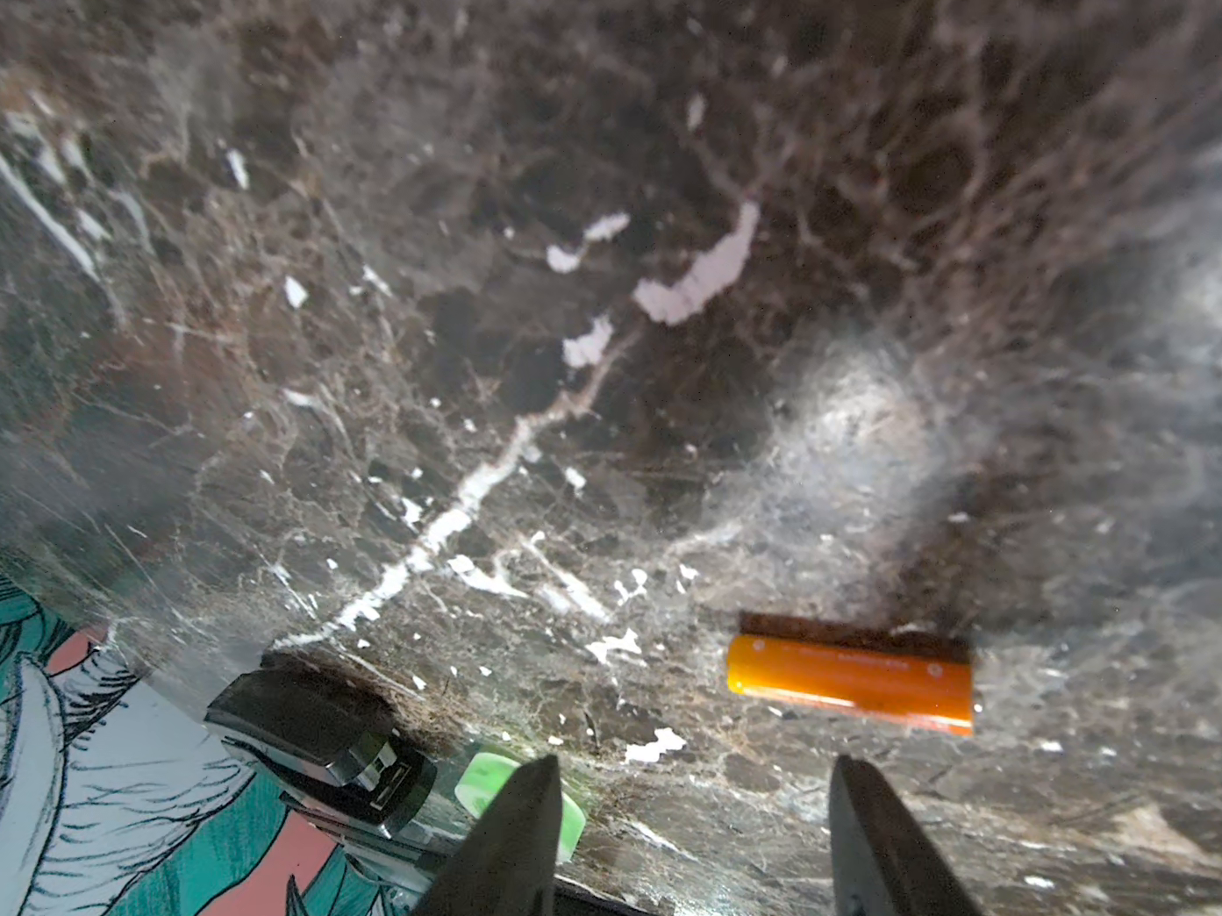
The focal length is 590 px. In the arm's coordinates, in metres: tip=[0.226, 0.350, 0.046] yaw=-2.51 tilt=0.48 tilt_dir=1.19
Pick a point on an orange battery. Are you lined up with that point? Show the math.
Orange battery: at (867, 683)
Spot straight below the gripper: (737, 653)
Gap right in the image ≈ 0.023 m
Gap up in the image ≈ 0.004 m
Image right, in the arm's axes = (cos(yaw), sin(yaw)) = (cos(-2.51), sin(-2.51)) = (-0.807, -0.590)
Image up, in the arm's axes = (-sin(yaw), cos(yaw)) = (0.590, -0.807)
Move = gap right × image right + gap up × image up = 0.023 × (-0.807, -0.590) + 0.004 × (0.590, -0.807) = (-0.016, -0.017) m
New position = tip + move = (0.226, 0.350) + (-0.016, -0.017) = (0.210, 0.333) m
Distance to move = √((-0.016)² + (-0.017)²) = 0.023 m
Lined up (within 0.02 m)? 0.023 ≥ 0.02, so no
